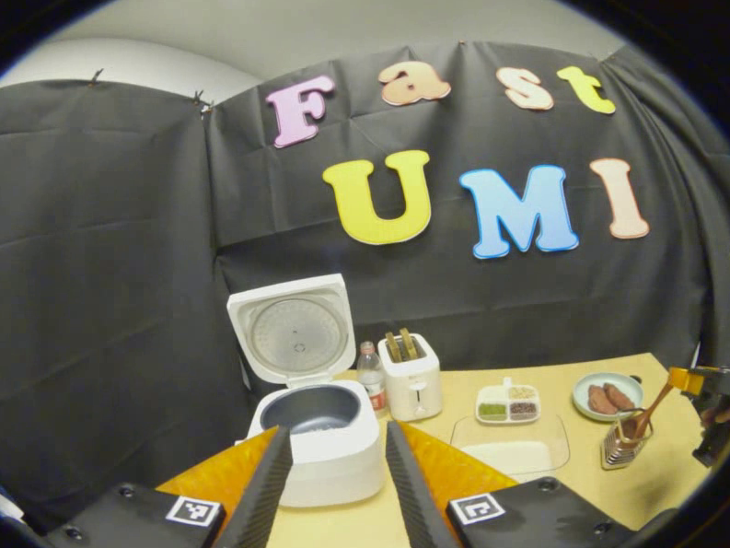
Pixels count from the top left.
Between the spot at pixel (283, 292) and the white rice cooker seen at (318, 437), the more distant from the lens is the spot at pixel (283, 292).
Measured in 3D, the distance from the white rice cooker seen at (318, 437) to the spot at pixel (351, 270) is 69.5 centimeters.
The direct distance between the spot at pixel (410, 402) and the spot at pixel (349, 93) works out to 119.8 centimeters.
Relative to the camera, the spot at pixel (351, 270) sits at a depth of 102.4 centimeters.
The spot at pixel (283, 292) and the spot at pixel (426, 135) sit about 75.0 centimeters from each other.
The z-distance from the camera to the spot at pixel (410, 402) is 63.6 centimeters.
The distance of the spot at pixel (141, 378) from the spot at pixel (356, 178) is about 104.4 centimeters.
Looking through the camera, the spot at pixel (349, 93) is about 94.2 centimeters away.
